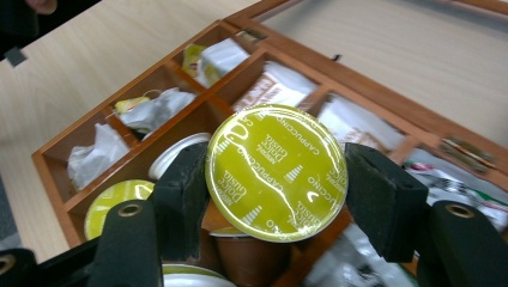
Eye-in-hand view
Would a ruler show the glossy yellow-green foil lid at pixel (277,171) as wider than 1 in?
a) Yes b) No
a
